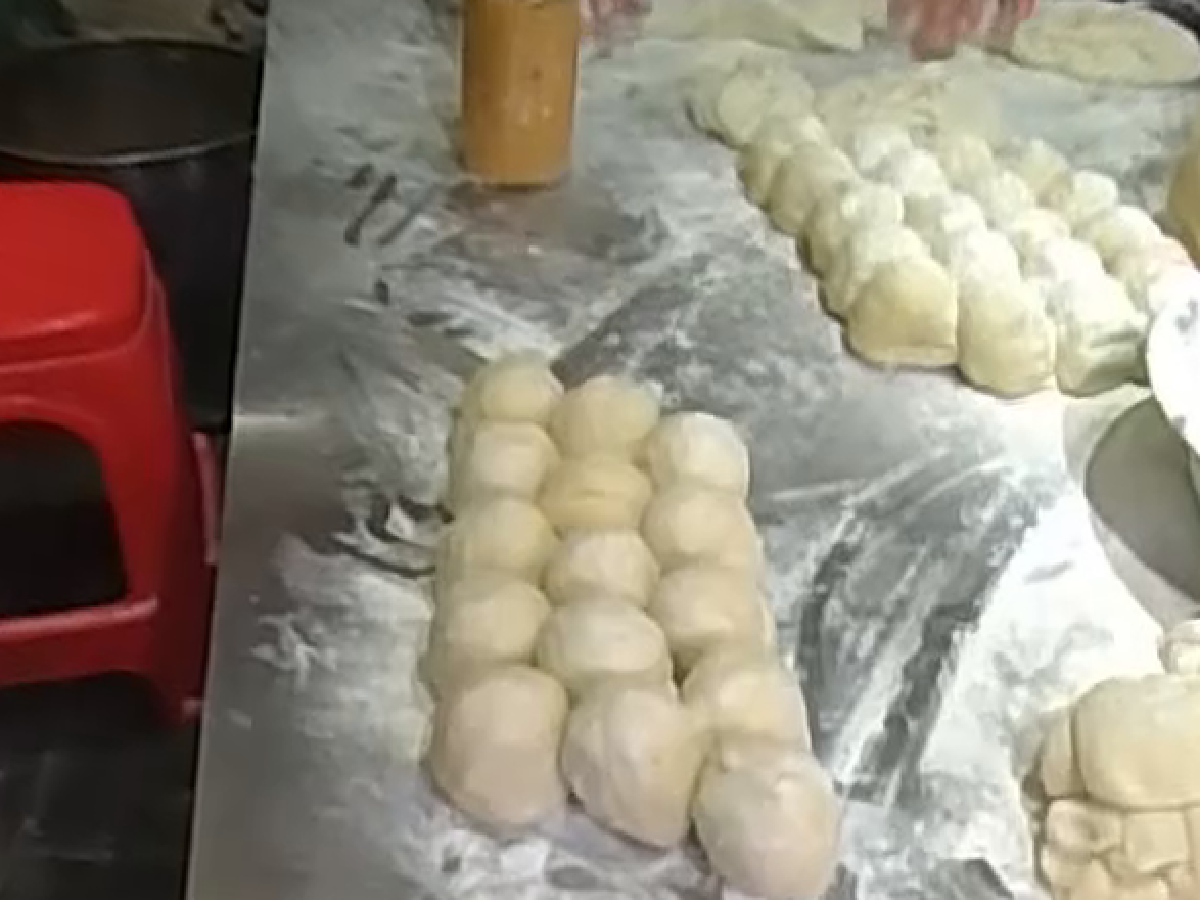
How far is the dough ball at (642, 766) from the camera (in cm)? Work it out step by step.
Edges: (633, 681), (634, 843)
Physical size ~ 5.9 cm
Apparent size = sqrt((634 - 633)**2 + (843 - 681)**2) = 162 px
Focal length ~ 1530 px
Distance = focal length * physical size / apparent size = 1530 * 5.9 / 162 = 55.7 cm
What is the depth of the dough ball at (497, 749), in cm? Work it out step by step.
Edges: (502, 665), (502, 833)
Physical size ~ 6.2 cm
Apparent size = 833 - 665 = 168 px
Distance = focal length * physical size / apparent size = 1530 * 6.2 / 168 = 56.5 cm
